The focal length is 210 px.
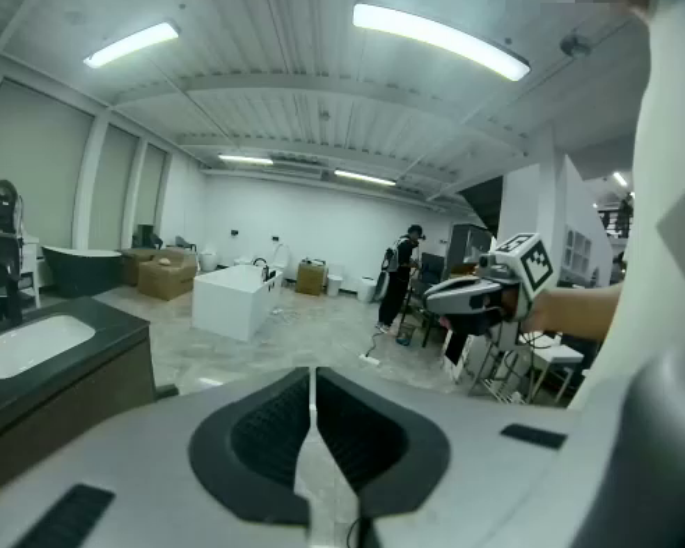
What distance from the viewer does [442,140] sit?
2449mm

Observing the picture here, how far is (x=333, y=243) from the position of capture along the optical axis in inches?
209.07

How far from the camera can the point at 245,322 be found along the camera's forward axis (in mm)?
2081

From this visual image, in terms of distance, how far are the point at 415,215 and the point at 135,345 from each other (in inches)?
231.55

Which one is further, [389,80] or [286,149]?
[286,149]

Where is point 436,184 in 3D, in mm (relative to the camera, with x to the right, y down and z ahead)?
(2139, -1954, 4362)

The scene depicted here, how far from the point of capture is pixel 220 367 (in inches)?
61.81

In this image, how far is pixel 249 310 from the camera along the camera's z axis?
6.771 ft

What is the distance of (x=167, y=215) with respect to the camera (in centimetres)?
352.4

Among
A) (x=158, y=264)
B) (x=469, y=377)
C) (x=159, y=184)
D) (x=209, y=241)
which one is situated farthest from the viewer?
(x=209, y=241)

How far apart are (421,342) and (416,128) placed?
3127 millimetres

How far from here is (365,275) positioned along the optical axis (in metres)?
5.505

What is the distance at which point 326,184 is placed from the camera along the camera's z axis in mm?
4737

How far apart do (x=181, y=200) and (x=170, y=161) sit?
96.1cm

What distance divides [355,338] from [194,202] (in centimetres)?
497.5

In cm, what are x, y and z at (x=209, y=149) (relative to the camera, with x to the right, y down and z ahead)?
(-290.8, -278.9, 367.1)

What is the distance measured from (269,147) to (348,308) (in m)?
3.510

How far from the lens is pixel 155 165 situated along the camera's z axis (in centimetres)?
296.9

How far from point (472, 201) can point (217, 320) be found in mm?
4879

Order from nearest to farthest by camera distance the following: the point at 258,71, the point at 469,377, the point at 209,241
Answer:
1. the point at 258,71
2. the point at 469,377
3. the point at 209,241

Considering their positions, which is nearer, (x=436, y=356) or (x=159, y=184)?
(x=436, y=356)

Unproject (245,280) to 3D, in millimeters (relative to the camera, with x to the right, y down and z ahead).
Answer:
(-1166, 94, 2375)

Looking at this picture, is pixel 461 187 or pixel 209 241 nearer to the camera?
pixel 461 187
